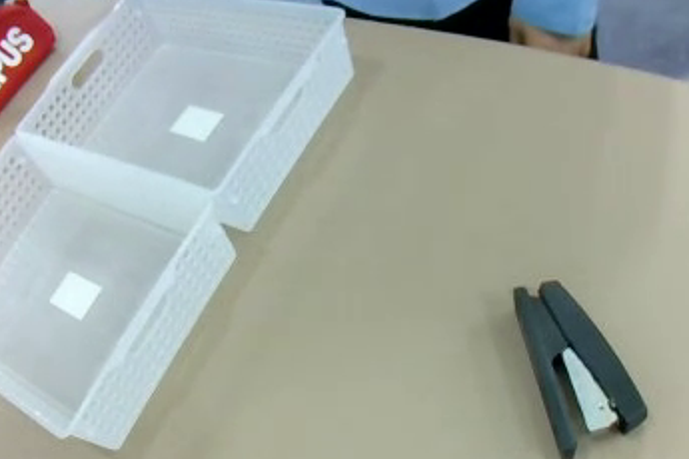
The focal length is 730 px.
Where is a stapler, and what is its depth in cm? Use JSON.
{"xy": [574, 372], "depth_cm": 46.0}
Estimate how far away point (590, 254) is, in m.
0.52
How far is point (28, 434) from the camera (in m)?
0.58
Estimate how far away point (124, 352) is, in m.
0.51
